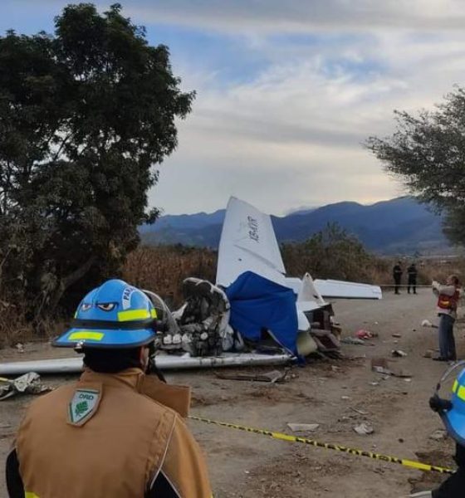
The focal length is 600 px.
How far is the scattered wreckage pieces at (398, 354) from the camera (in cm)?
1244.1
